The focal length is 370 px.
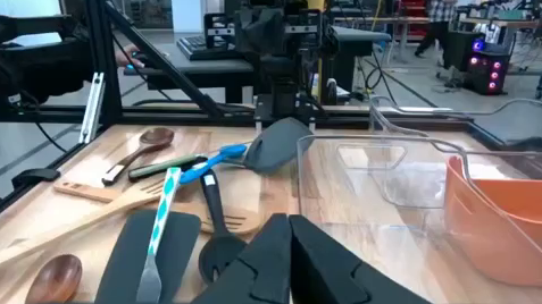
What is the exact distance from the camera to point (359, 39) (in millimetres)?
1143

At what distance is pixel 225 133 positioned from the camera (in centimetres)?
73.1

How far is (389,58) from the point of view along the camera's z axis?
596.3 centimetres

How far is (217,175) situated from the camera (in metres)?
0.554

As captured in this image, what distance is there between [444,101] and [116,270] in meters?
4.611

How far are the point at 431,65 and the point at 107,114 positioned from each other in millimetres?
5636

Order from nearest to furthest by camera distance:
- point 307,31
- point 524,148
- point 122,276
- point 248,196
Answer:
point 122,276 → point 248,196 → point 307,31 → point 524,148

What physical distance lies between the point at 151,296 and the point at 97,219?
157 millimetres

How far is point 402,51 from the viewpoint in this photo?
18.700 feet

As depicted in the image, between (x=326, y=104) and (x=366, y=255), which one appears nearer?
(x=366, y=255)

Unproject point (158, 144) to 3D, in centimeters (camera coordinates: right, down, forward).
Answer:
(-19.6, -1.3, 63.6)

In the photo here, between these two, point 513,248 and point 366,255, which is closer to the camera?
point 513,248

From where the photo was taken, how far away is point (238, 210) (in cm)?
45.2

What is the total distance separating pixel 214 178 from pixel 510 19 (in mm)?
5479

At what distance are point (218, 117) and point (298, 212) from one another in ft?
1.180

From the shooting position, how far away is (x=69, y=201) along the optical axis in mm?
469

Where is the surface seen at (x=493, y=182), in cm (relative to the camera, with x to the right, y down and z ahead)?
(26.0, 3.6, 44.3)

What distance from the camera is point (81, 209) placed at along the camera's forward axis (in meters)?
0.453

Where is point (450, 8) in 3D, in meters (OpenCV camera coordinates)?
(2.440, -1.956, 5.213)

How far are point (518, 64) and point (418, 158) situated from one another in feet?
18.304

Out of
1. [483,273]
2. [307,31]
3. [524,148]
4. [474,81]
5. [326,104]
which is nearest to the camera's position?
[483,273]

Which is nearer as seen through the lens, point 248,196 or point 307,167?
point 248,196

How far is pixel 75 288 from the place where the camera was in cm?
31.4
